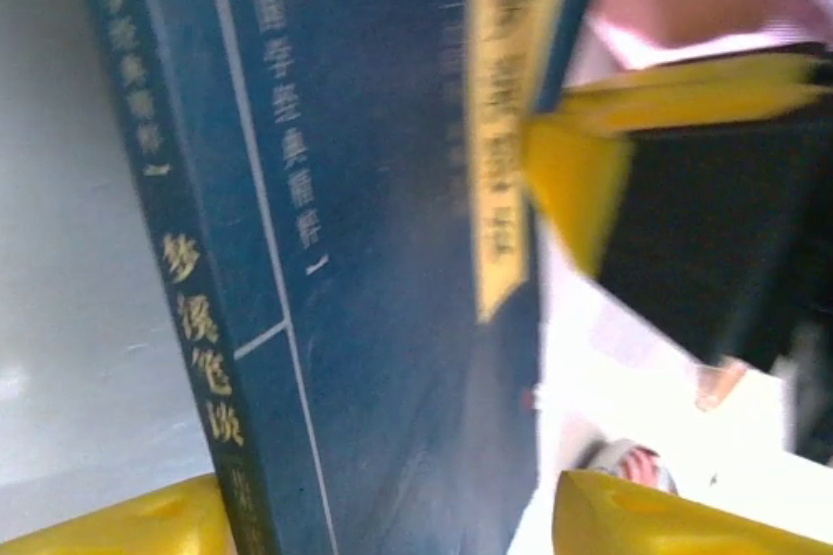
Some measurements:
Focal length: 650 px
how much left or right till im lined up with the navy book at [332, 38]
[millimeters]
The sideways correction needed to align the end effector with the navy book at [332, 38] is 10 mm to the left.
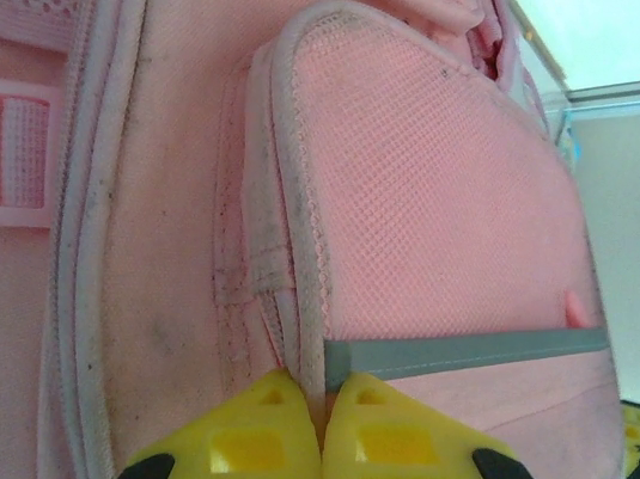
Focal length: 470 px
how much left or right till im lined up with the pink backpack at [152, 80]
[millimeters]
The sideways correction needed to align the end effector with the pink backpack at [152, 80] is 43 mm to the left.
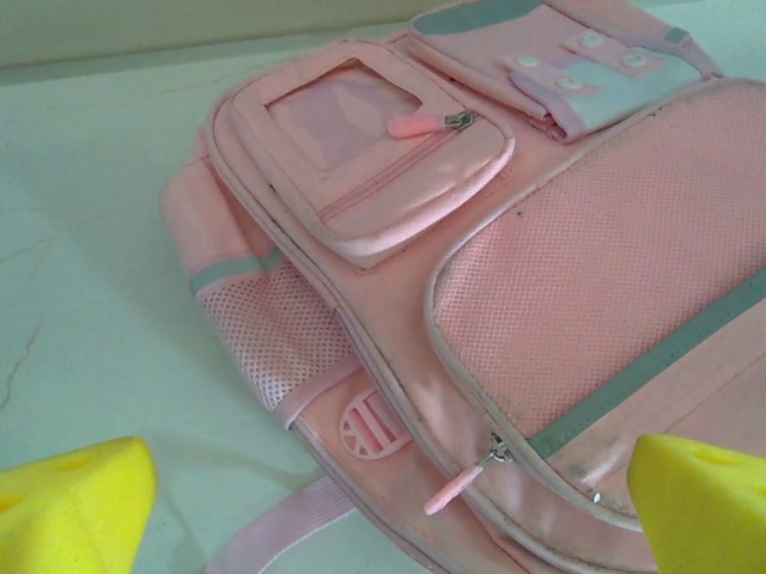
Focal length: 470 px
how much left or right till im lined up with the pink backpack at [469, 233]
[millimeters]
The sideways correction needed to align the end effector with the pink backpack at [469, 233] is 36 mm to the right.
